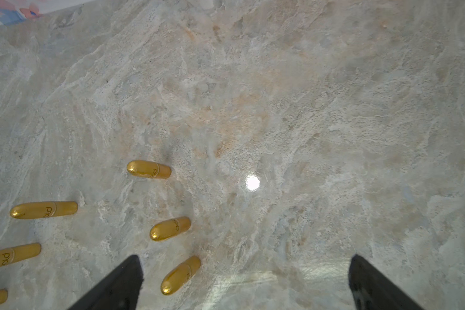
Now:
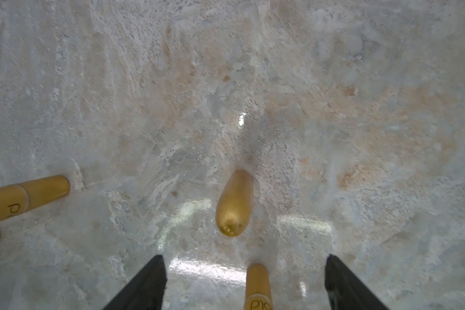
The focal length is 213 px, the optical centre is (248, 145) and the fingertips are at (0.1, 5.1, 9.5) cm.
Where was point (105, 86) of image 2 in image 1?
[92, 147]
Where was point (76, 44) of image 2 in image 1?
[78, 132]
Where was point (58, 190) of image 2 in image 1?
[71, 208]
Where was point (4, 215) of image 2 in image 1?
[43, 213]
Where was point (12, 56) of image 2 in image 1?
[49, 148]
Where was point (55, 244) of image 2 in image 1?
[70, 244]
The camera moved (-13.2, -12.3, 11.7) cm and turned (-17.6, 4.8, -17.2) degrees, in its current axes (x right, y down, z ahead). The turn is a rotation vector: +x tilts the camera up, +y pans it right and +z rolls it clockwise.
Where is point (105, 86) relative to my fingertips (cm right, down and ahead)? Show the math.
Match in image 1: (92, 147)
Lens distortion: small
Without the rotation = (92, 147) rotated by (17.6, -4.8, 17.2) degrees = (66, 20)
Disparity in y = 20 - 86 = -66 px
Pixels from centre = 20 - 145 = -125 px
Depth = (focal length · move down - pixels from centre · move ahead) / disparity = (213 · (-12.3) - (-125) · 11.7) / (-66) = (-2619.9 - (-1462.5)) / (-66) = -1157.4 / (-66) = 17.5 cm
Right of the camera ≈ -11.7 cm
Down from the camera ≈ -4.6 cm
Offset = (right, down, depth) - fingertips = (-11.7, -4.6, 17.5) - (0.1, 5.1, 9.5) = (-11.8, -9.7, 8.0) cm
If I closed now, would that point be between the fingertips? no
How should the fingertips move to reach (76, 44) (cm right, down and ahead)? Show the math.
Match in image 1: (78, 132)
Lens distortion: small, but non-square pixels can throw off triangulation
Depth by eye ≈ 16.8 cm
Right of the camera ≈ -13.6 cm
Down from the camera ≈ -7.4 cm
Offset = (right, down, depth) - fingertips = (-13.6, -7.4, 16.8) - (0.1, 5.1, 9.5) = (-13.7, -12.5, 7.3) cm
If I closed now, would that point be between the fingertips? no
